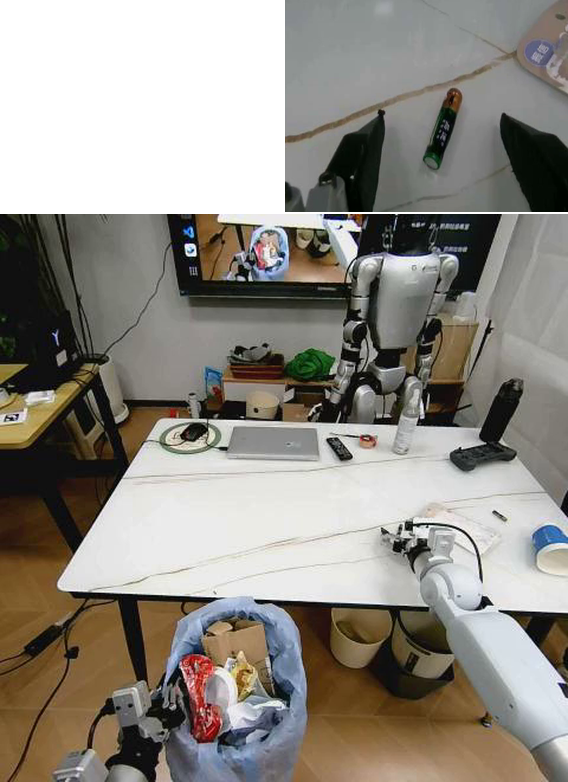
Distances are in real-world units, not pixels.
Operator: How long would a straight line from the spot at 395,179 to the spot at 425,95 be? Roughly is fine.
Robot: Roughly 2 inches
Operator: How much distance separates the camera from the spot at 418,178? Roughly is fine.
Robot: Roughly 4 inches
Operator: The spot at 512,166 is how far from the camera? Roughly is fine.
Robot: Roughly 5 inches
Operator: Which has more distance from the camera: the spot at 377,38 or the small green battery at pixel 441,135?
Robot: The spot at 377,38
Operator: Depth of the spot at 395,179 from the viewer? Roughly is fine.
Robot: Roughly 4 inches
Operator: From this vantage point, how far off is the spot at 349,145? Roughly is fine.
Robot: Roughly 4 inches
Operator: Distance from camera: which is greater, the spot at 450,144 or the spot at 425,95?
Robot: The spot at 425,95
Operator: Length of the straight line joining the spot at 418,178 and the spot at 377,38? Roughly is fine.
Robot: Roughly 4 inches
